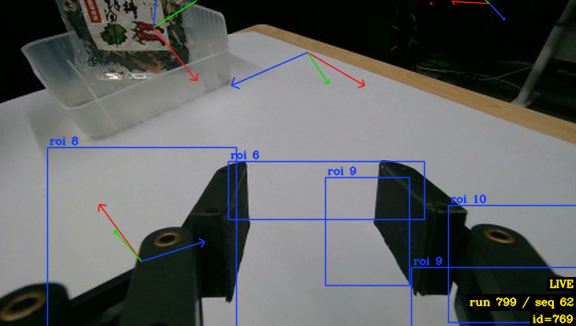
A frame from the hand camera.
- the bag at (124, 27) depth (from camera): 382 mm
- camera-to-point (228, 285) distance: 74 mm
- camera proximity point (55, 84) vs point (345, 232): point (345, 232)
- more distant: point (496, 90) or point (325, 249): point (496, 90)
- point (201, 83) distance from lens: 417 mm
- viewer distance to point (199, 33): 442 mm
